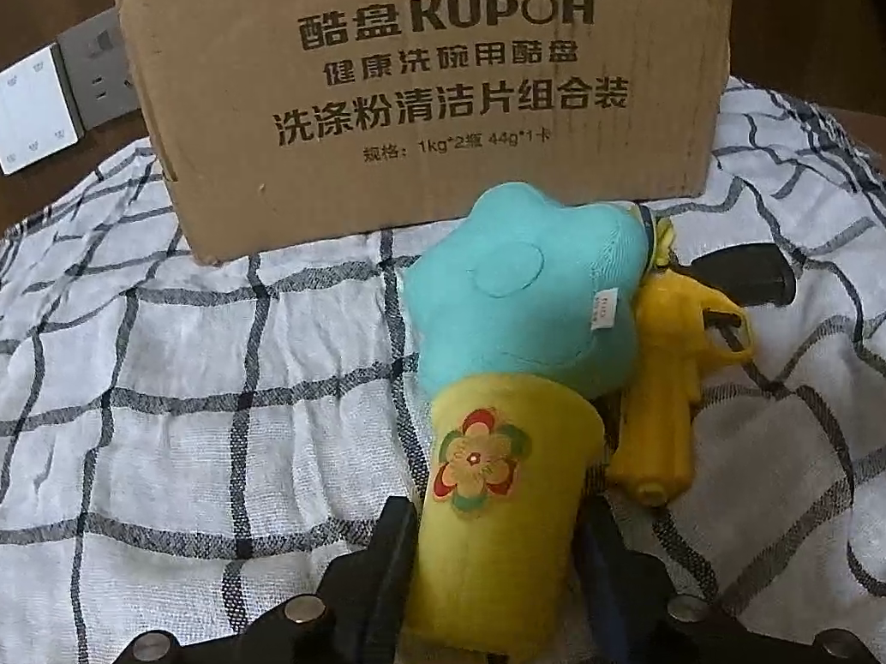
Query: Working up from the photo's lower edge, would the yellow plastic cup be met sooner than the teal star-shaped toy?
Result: yes
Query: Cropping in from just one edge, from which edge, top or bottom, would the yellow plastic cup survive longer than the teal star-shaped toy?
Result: top
